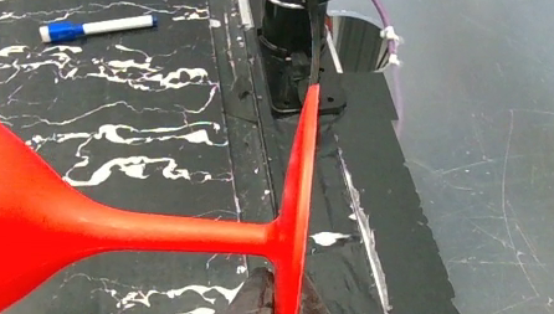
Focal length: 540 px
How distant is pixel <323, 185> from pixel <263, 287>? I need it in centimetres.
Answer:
distance from pixel <263, 287> to pixel <323, 185> is roughly 32.4 cm
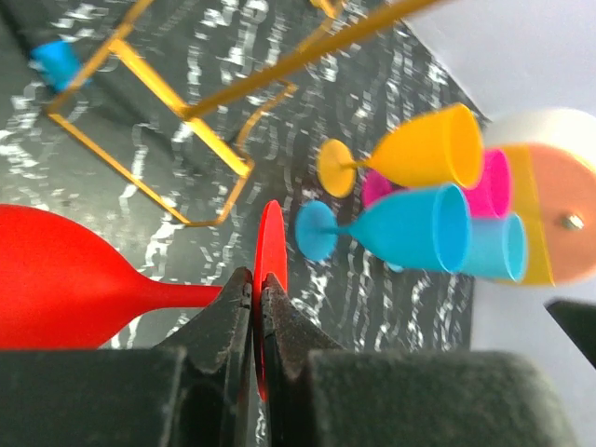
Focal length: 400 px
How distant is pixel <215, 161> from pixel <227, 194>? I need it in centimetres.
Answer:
distance from pixel <227, 194> to pixel <215, 161> is roughly 3.5 cm
